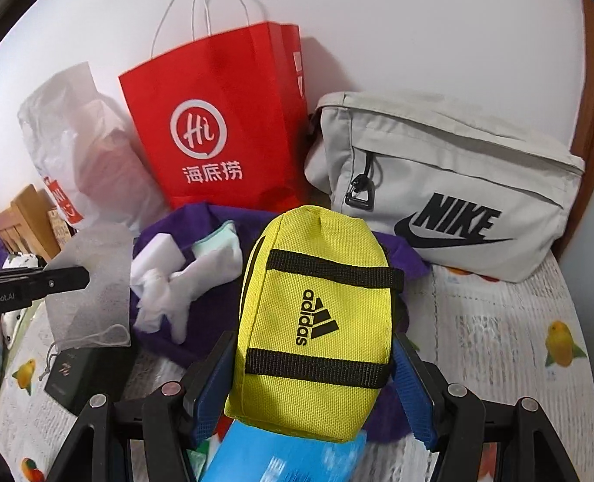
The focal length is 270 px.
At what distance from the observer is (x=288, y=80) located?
0.931 ft

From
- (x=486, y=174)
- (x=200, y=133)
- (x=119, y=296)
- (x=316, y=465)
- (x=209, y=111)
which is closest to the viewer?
(x=316, y=465)

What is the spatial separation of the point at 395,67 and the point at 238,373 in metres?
0.404

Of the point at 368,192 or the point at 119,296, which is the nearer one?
the point at 119,296

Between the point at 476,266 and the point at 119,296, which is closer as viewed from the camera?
the point at 119,296

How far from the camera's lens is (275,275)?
11.8 centimetres

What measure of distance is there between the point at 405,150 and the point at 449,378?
0.736 feet

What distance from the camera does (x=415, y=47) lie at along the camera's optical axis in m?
0.277

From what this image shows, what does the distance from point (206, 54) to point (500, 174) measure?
0.343m

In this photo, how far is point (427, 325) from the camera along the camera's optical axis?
239mm

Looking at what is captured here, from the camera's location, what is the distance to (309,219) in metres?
0.137

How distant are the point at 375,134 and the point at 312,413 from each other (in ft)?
0.822

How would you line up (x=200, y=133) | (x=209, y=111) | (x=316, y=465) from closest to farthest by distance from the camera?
(x=316, y=465) < (x=209, y=111) < (x=200, y=133)

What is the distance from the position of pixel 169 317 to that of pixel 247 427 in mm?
137

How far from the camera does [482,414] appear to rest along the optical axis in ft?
0.165

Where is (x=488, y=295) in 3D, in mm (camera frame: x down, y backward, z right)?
(59, -252, 225)

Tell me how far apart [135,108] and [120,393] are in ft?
1.193

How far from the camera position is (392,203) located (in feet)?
0.875

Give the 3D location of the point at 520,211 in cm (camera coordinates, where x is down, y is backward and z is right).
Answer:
(-3.9, -21.2, 23.7)

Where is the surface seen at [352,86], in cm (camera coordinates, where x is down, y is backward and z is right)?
(-23.0, -34.3, 7.7)

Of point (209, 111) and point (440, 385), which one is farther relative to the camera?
point (209, 111)

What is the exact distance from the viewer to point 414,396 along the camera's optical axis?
0.234ft

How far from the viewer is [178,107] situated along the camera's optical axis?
288mm
